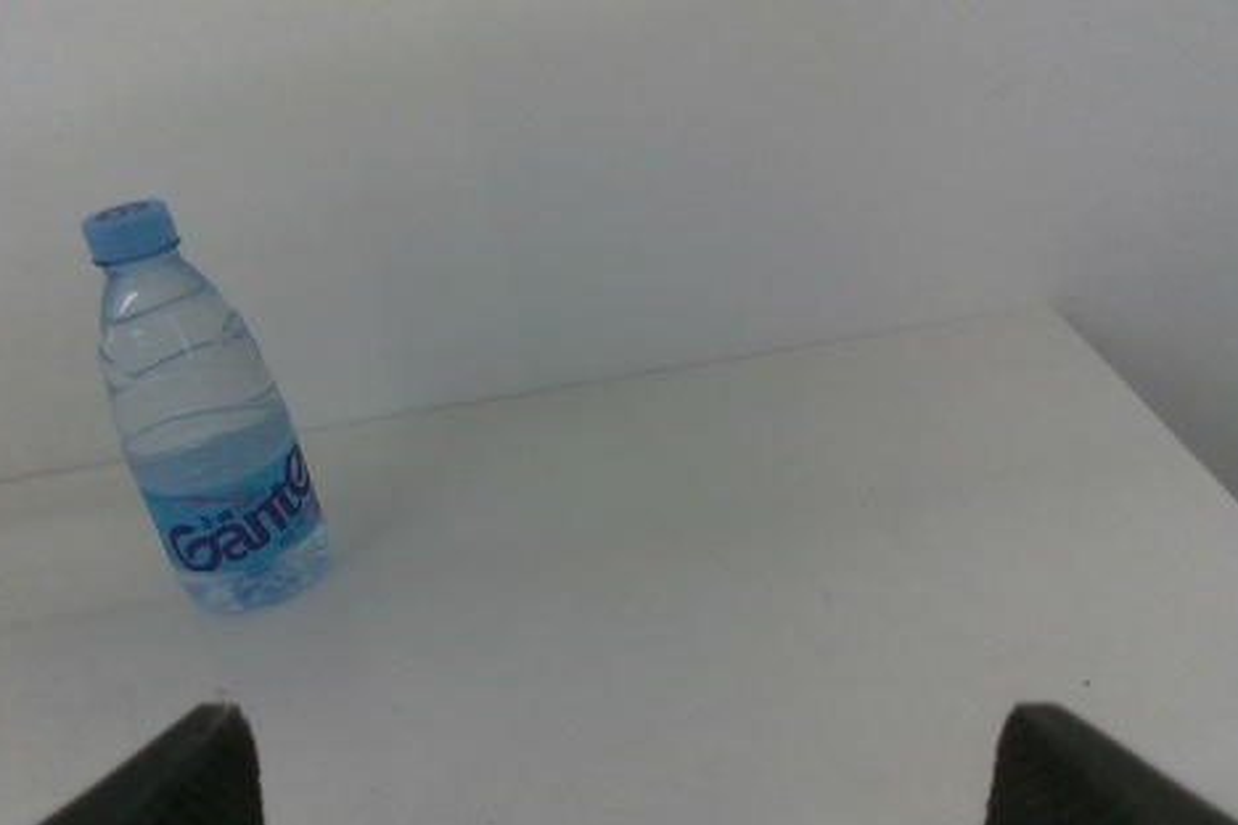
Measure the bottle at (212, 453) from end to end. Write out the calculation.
Physical size ≈ 16.8 cm
Endpoints: (126, 206), (266, 605)
Apparent size = sqrt((266 - 126)^2 + (605 - 206)^2) = 423 px
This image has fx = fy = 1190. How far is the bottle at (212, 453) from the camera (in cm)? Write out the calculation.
Distance = focal length * physical size / apparent size = 1190 * 16.8 / 423 = 47.3 cm
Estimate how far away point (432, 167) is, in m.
0.591
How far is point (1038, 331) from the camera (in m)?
0.608
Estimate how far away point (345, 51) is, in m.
0.564
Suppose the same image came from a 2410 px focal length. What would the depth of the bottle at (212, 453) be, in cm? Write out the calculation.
Distance = focal length * physical size / apparent size = 2410 * 16.8 / 423 = 95.7 cm
